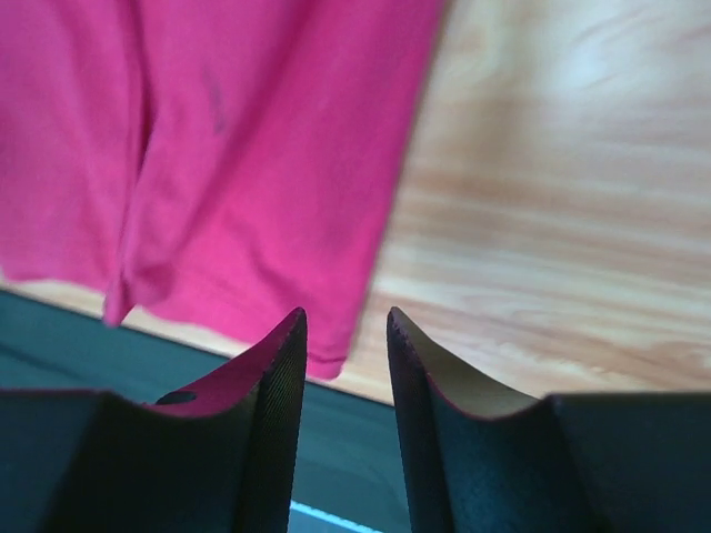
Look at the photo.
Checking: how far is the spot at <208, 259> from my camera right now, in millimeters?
203
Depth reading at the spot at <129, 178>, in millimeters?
179
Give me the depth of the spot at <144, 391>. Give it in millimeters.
282
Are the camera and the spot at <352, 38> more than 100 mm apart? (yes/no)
Yes
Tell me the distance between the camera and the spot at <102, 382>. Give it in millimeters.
291
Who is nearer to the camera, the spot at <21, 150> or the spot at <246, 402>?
spot at <246, 402>
